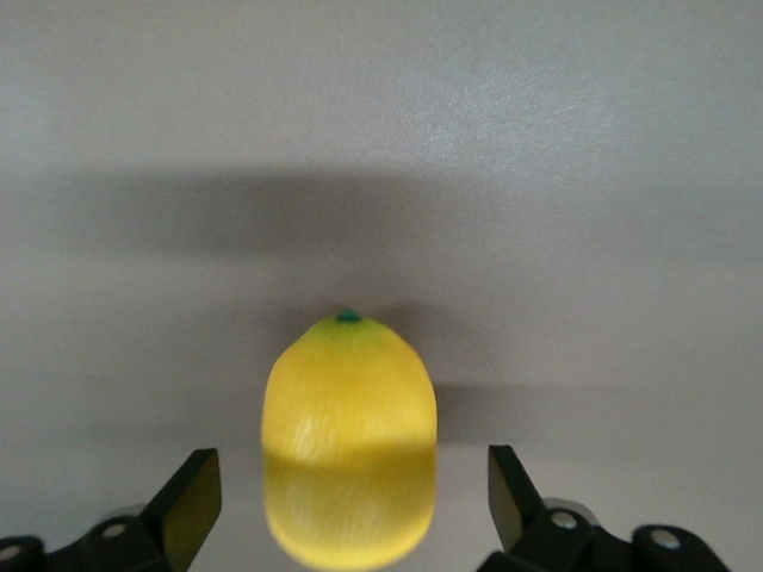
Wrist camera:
Up or down relative to the camera picture to get the arm pointing at the lemon near 349,442? Answer: up
